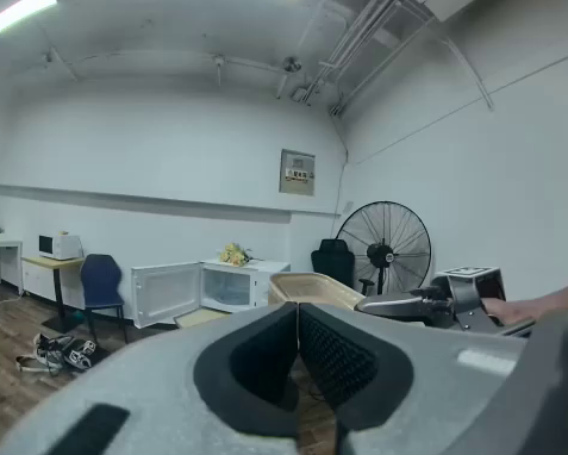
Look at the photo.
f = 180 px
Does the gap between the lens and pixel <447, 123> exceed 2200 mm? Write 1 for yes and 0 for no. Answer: 0
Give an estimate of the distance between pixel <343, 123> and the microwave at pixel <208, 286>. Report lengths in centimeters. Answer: Close to 271.2 cm.
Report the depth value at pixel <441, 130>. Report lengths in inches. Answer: Looks like 41.2 in.
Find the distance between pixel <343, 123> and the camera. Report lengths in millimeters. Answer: Looks like 2375 mm.
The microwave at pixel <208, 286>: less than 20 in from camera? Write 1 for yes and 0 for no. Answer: 0
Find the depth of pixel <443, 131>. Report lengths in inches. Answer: Around 40.5 in.
